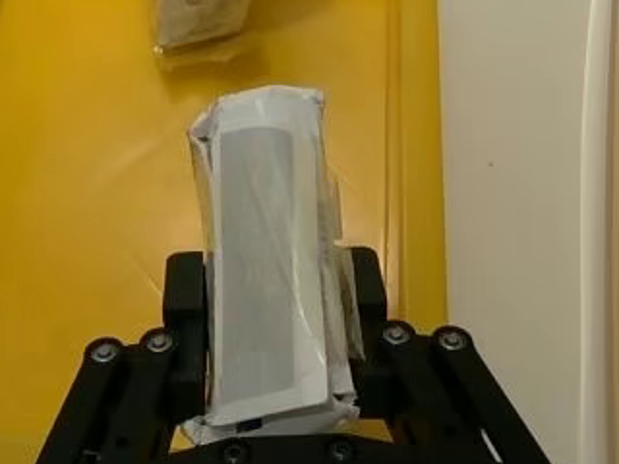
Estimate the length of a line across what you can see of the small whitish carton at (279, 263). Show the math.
Real size ≈ 3.0 cm
Opposite edges: (208, 264), (351, 263)
Apparent size = √((351 - 208)² + (264 - 263)²) = 143 px
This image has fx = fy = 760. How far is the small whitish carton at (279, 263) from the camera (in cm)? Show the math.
Distance from the camera = focal length · real size / apparent size = 760 · 3.0 / 143 = 15.9 cm
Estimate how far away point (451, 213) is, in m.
0.26
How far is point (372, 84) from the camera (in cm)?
27.7
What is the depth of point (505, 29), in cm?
28.4
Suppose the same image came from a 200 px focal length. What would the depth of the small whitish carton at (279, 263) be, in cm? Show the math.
Distance from the camera = focal length · real size / apparent size = 200 · 3.0 / 143 = 4.2 cm
